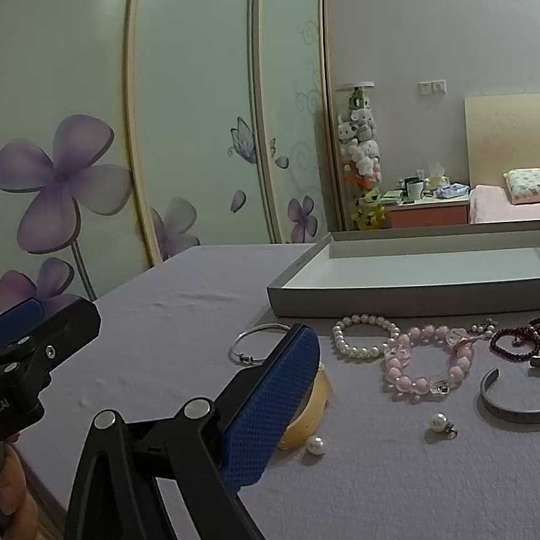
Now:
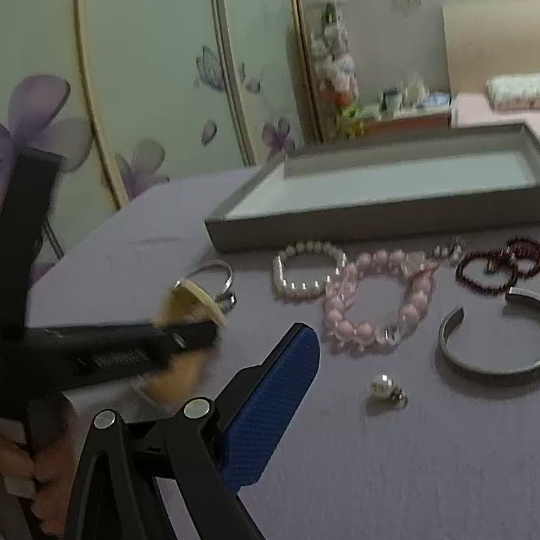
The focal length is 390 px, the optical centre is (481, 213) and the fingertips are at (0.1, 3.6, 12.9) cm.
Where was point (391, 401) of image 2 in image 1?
[445, 433]
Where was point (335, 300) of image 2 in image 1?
[393, 361]
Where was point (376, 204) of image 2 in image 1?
[420, 287]
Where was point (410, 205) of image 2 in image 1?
[453, 290]
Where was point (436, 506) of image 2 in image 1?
[483, 503]
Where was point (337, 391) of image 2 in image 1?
[400, 426]
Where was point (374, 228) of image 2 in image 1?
[419, 306]
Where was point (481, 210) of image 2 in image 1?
[508, 295]
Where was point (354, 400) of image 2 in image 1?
[415, 432]
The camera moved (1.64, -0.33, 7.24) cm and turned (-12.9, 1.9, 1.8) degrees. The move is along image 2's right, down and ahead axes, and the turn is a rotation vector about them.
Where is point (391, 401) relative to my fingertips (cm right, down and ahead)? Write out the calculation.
In image 1: (445, 433)
Lens distortion: too large to triangulate
Depth ≈ 16.9 cm
Right of the camera ≈ -4.3 cm
Down from the camera ≈ 9.1 cm
Offset = (right, down, depth) - fingertips = (-4.3, 9.1, 16.9) - (0.1, 3.6, 12.9) = (-4.4, 5.5, 4.0) cm
Between the fingers? no
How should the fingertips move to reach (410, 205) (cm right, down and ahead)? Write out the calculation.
In image 1: (453, 290)
Lens distortion: small
With the camera's turn undone = (453, 290) rotated by (12.9, -1.9, -1.8) degrees = (442, 202)
Shift in x = 442 - 410 = 32 px
Pixels from centre = 442 - 481 = -39 px
Depth = (focal length * move right - pixels from centre * move ahead) / shift = (390 * 1.64 - (-39) * 7.24) / 32 = (639.6 - (-282.36)) / 32 = 921.96 / 32 = 28.8 cm
Right of the camera = (x - centre x) * depth / focal length = (410 - 481) * 28.8 / 390 = -5.2 cm
Down from the camera = (y - centre y) * depth / focal length = (205 - 213) * 28.8 / 390 = -0.6 cm
Offset = (right, down, depth) - fingertips = (-5.2, -0.6, 28.8) - (0.1, 3.6, 12.9) = (-5.3, -4.2, 15.9) cm
Between the fingers? no
